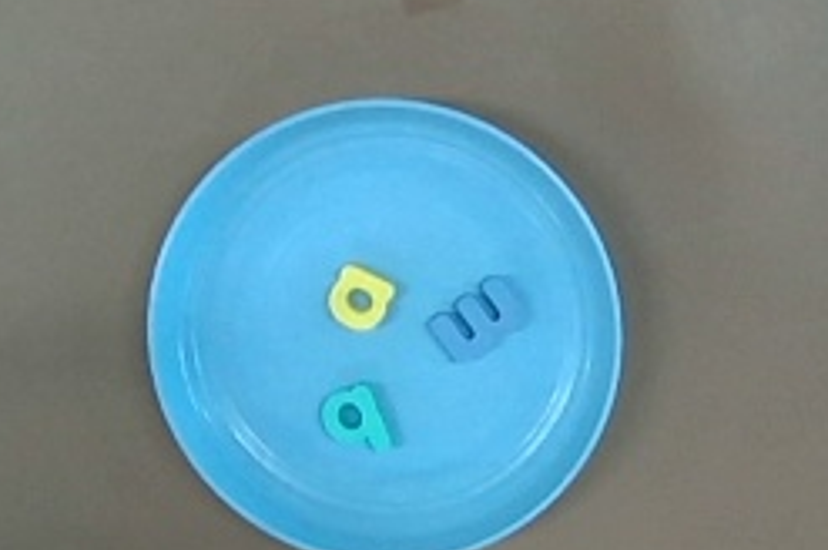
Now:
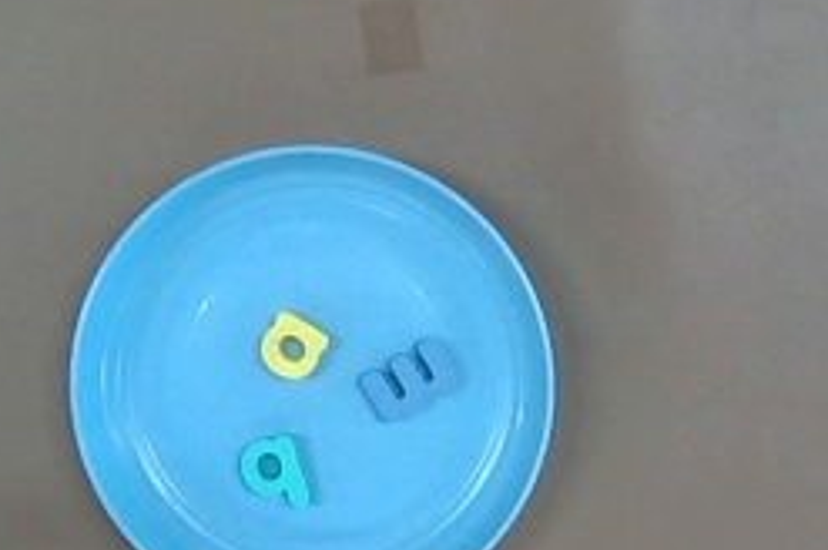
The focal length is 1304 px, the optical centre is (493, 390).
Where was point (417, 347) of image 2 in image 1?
[482, 286]
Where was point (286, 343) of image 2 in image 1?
[353, 295]
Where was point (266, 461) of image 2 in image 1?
[346, 410]
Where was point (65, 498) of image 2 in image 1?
[157, 460]
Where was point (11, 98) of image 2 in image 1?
[56, 78]
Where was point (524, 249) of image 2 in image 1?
[579, 178]
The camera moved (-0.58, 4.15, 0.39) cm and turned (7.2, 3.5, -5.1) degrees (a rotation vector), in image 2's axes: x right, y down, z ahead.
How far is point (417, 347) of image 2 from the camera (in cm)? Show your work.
Same point in image 1: (482, 286)
Lens distortion: small
Without the rotation = (482, 286) rotated by (-7.2, -3.5, 5.1) degrees = (404, 446)
Parallax in y = 446 − 347 = 99 px
Pixels from centre = 446 − 390 = 56 px
Depth = (focal length × move down − pixels from centre × move ahead) ÷ parallax = (1304 × 4.15 − 56 × 0.39) ÷ 99 = (5411.6 − 21.84) ÷ 99 = 5389.76 ÷ 99 = 54.4 cm
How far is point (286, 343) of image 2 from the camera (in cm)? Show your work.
Same point in image 1: (353, 295)
Lens distortion: small
Without the rotation = (353, 295) rotated by (-7.2, -3.5, 5.1) degrees = (274, 443)
Parallax in y = 443 − 343 = 100 px
Pixels from centre = 443 − 390 = 53 px
Depth = (focal length × move down − pixels from centre × move ahead) ÷ parallax = (1304 × 4.15 − 53 × 0.39) ÷ 100 = (5411.6 − 20.67) ÷ 100 = 5390.93 ÷ 100 = 53.9 cm
